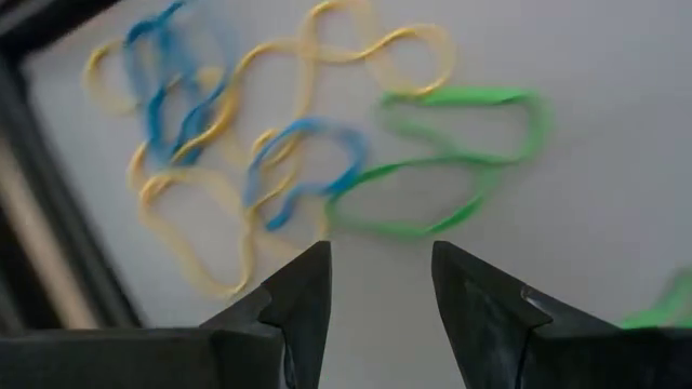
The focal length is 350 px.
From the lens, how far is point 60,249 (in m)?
0.173

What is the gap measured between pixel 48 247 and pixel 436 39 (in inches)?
8.68

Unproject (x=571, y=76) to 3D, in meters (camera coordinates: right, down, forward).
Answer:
(0.101, -0.055, 0.158)

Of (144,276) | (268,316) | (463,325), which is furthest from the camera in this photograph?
(144,276)

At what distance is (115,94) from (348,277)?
15.5 cm

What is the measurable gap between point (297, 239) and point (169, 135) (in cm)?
8.6

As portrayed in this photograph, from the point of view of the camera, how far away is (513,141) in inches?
6.38

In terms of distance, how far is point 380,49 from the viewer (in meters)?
0.167

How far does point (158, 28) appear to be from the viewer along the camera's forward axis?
0.179m

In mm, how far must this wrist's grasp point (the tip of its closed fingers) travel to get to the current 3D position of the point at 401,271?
66

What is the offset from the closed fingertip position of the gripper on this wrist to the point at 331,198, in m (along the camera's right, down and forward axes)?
(-0.019, -0.019, 0.064)

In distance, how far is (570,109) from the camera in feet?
0.521

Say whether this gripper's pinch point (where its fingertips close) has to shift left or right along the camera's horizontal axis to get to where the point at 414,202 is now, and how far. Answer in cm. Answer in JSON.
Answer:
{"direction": "right", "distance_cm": 2.1}

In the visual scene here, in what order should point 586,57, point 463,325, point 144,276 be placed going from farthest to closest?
point 144,276, point 586,57, point 463,325

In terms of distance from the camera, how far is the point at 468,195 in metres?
0.166

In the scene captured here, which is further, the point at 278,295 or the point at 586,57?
the point at 586,57

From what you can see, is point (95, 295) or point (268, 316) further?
point (95, 295)

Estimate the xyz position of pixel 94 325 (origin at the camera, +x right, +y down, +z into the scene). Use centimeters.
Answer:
(-12.8, 6.4, 17.4)

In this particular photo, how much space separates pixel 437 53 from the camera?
164 mm

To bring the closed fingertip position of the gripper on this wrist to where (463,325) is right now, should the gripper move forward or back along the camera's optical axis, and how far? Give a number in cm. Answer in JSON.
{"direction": "back", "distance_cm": 2.7}

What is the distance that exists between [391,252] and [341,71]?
9.1 cm

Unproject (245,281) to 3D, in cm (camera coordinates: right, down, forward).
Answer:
(-5.3, 4.3, 18.0)

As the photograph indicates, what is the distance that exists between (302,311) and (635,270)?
168 mm

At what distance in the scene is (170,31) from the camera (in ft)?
0.584

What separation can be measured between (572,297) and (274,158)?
0.518 feet

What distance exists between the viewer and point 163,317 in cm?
18.6

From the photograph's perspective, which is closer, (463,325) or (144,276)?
(463,325)
